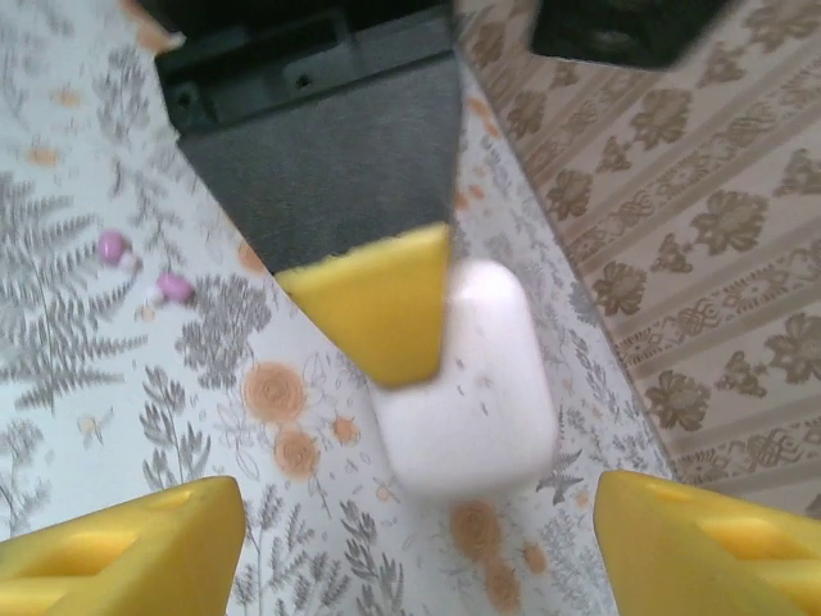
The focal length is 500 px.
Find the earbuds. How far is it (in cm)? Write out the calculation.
Position in the image: (173, 289)
Edges: (148, 290), (192, 286)
Apparent span = √((192 − 148)² + (290 − 286)²) = 44 px
Actual span ≈ 2.7 cm
Depth = focal length × actual span ÷ apparent span = 500 × 2.7 ÷ 44 = 30.7 cm
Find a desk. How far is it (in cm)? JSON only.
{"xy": [78, 422], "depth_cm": 26.0}
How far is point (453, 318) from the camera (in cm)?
11.7
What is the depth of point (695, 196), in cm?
52.7
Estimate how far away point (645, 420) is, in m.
0.545
